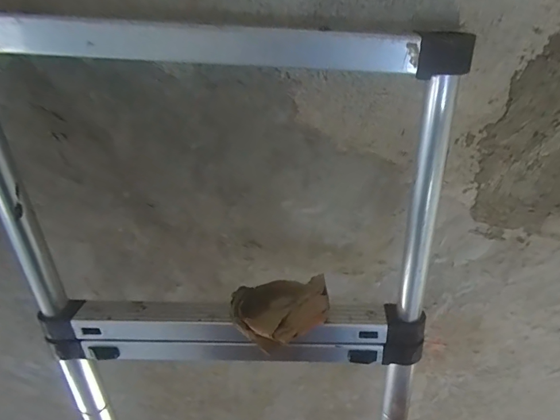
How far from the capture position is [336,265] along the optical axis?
570 mm

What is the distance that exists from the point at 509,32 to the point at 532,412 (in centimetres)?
91.1

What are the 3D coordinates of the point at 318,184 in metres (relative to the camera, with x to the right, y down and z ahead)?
(0.045, -0.027, 0.472)

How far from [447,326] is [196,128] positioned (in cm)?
49.8

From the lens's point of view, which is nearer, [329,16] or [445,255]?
[329,16]

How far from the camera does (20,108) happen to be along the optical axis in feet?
1.420

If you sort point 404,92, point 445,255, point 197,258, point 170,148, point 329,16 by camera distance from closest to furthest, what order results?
point 329,16, point 404,92, point 170,148, point 445,255, point 197,258

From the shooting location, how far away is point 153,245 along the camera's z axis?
1.929 ft

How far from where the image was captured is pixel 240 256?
58.3cm

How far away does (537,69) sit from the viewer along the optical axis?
1.129 ft

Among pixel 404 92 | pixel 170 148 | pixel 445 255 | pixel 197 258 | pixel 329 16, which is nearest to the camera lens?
pixel 329 16

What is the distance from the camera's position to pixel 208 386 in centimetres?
96.5

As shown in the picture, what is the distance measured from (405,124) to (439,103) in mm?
65

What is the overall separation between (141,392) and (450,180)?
898 mm

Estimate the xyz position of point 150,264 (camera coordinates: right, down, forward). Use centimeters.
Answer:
(-18.3, 8.1, 61.8)

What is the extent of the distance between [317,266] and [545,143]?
31.4 centimetres

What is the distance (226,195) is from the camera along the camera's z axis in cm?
50.1

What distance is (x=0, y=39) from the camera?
35.4 centimetres

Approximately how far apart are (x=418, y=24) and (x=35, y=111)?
14.18 inches

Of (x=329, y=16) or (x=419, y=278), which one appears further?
(x=419, y=278)

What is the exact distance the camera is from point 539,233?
0.471 m

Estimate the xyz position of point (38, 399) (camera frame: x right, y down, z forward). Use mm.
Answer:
(-591, 473, 1055)
